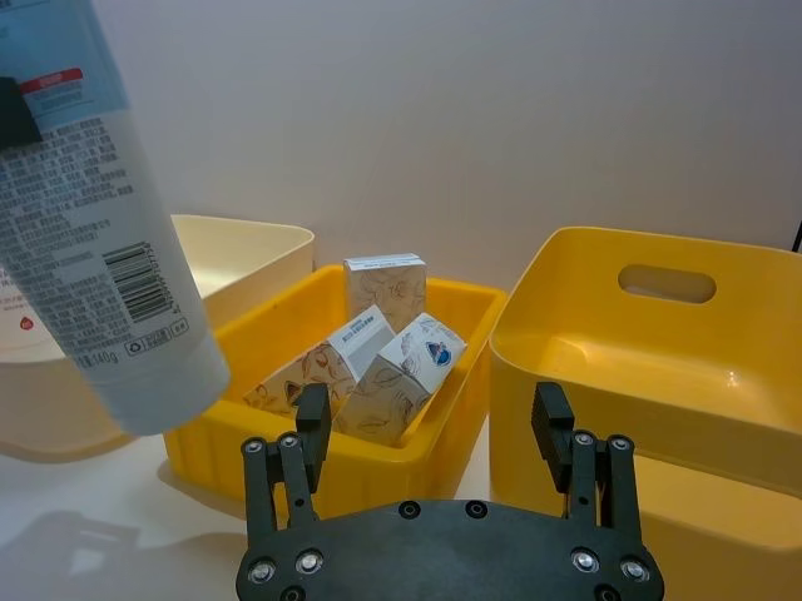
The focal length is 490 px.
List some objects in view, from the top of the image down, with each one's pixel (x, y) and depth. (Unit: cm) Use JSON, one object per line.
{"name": "yellow plastic bin", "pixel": [687, 349], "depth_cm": 44.7}
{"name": "cream plastic bin", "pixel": [48, 412], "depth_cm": 30.3}
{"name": "yellow plastic bin", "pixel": [430, 460], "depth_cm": 24.4}

